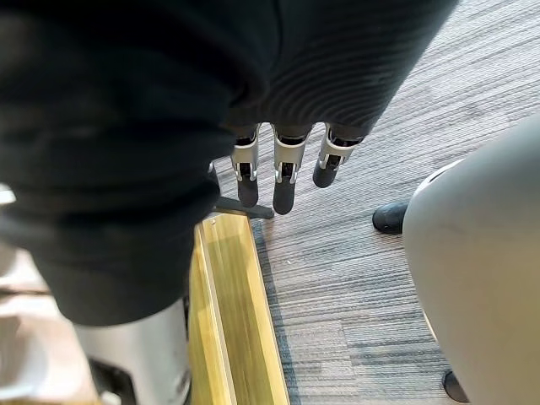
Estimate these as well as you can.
Input: Tell me whether the spot at pixel (521, 234) is closer to the camera than the spot at pixel (367, 157).
Output: Yes.
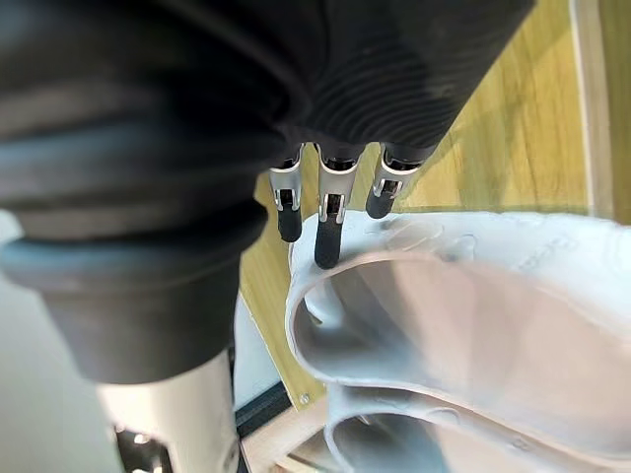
Input: Tell me whether the spot at pixel (558, 395) is closer to the camera than the spot at pixel (169, 435).
Output: No.
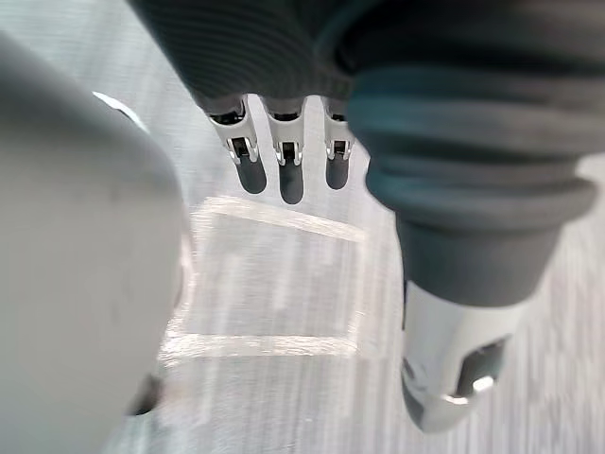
Input: Tell me whether the spot at pixel (392, 308) is closer to the camera than the spot at pixel (30, 230).
Output: No.
